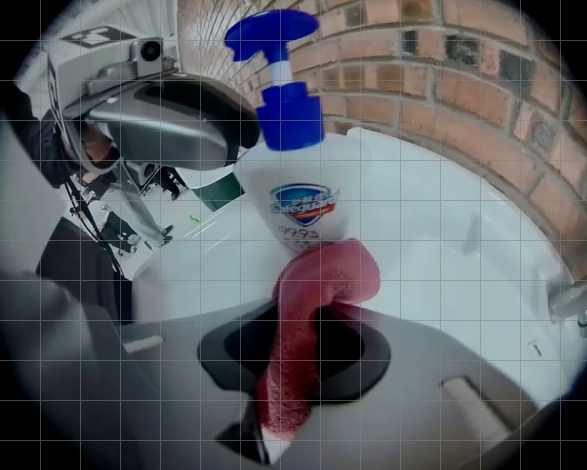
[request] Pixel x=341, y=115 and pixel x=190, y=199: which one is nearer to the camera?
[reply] That's pixel x=341, y=115.
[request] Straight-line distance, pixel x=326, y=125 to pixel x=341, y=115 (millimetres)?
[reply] 59 millimeters or so.
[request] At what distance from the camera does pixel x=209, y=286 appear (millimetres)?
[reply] Pixel x=209, y=286 sits about 149 millimeters away.
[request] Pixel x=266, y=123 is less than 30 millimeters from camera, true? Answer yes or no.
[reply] no
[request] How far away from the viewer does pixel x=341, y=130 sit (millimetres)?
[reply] It's 280 millimeters away.
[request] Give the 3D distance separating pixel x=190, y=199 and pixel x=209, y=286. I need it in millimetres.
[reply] Straight line: 2453 millimeters.
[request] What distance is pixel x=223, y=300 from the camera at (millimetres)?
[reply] About 139 millimeters.
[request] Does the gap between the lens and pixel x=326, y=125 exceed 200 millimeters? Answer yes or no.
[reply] yes
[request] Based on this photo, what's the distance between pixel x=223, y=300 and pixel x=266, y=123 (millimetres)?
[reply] About 163 millimeters apart.
